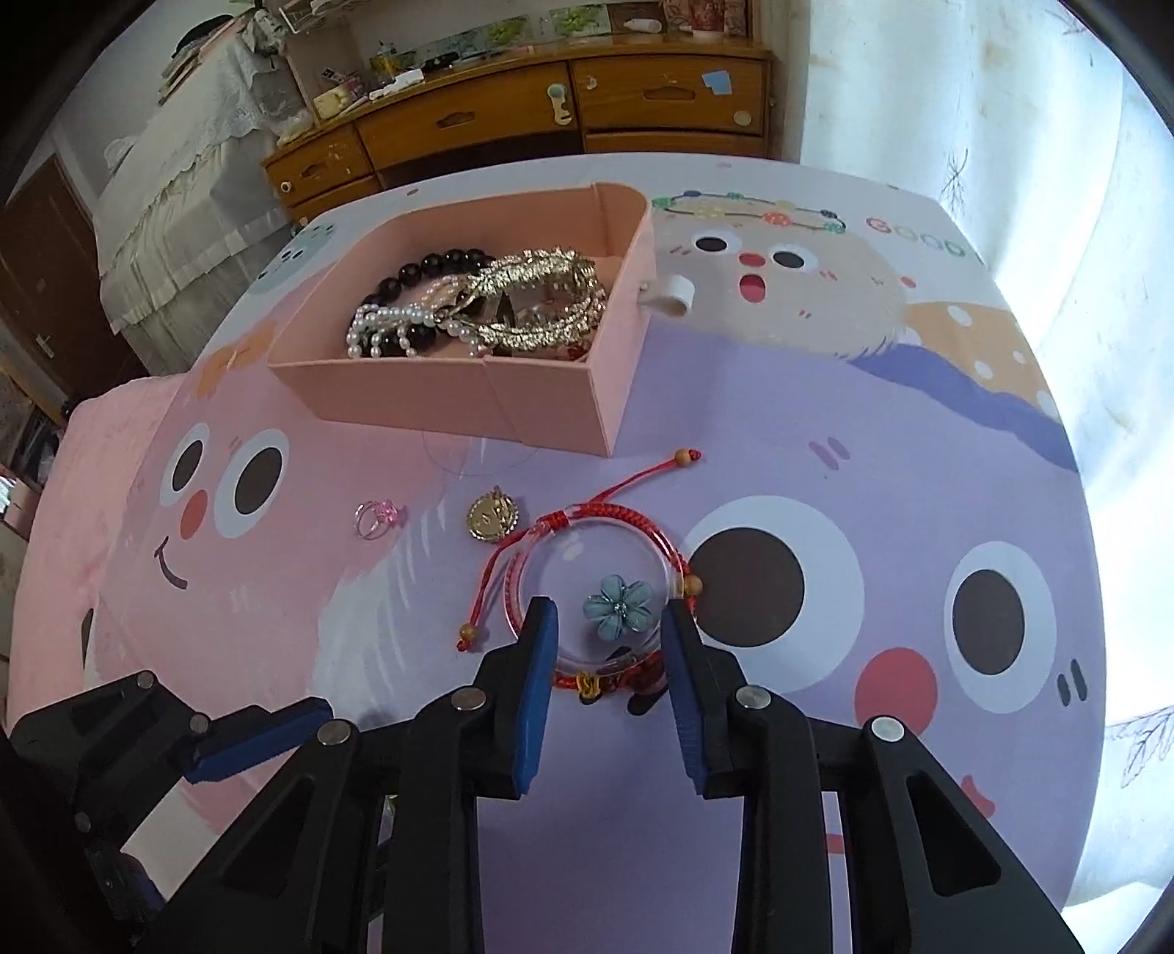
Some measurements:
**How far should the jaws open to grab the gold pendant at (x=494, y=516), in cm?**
2.1cm

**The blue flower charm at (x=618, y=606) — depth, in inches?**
5.5in

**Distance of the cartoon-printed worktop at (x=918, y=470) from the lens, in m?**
0.149m

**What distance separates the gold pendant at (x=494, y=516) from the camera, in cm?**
16.0cm

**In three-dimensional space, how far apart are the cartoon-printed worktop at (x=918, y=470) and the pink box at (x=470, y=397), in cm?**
17.6cm

